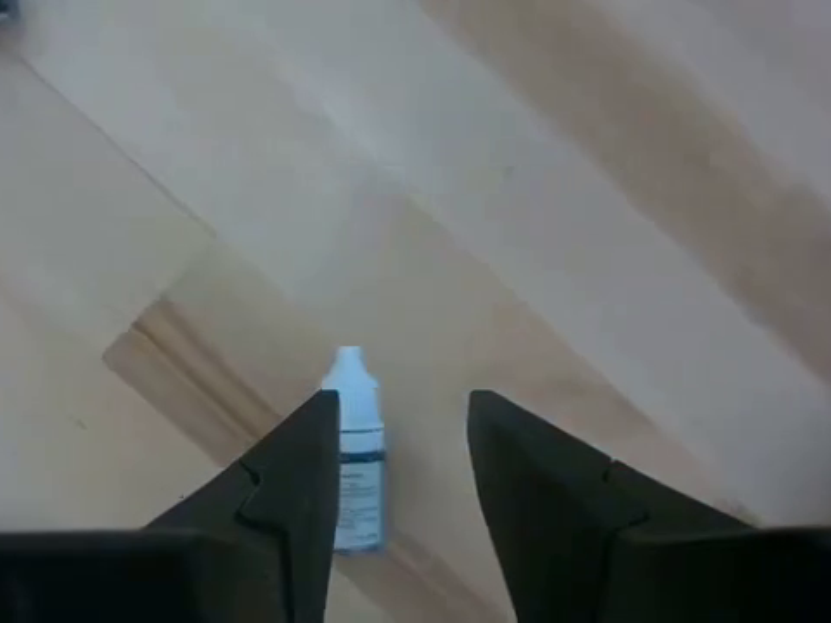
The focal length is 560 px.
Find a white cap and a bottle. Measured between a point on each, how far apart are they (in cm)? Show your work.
White cap: pixel (347, 378), depth ≈ 14.7 cm
Bottle: pixel (359, 533), depth ≈ 13.0 cm
Offset in the image plane ≈ 3.4 cm
Depth offset = 14.7 − 13.0 = 1.7 cm
Distance = √(offset in the image plane² + depth offset²) = √(3.4² + 1.7²) = 3.8 cm
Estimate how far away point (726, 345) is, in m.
0.160
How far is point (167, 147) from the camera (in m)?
0.149
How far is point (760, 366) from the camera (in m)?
0.161
